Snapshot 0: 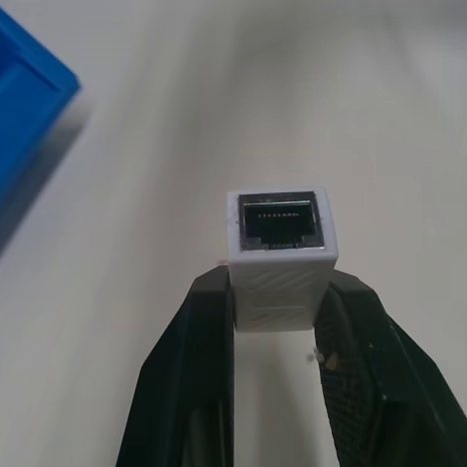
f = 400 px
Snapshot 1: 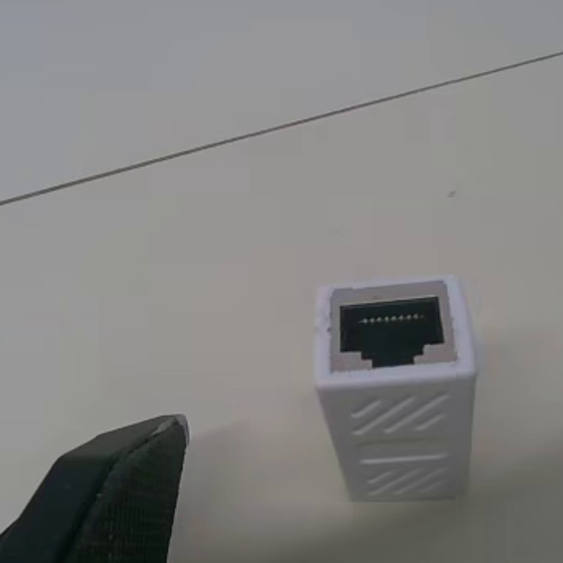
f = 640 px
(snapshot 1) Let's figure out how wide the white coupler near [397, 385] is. approximately 0.021 m
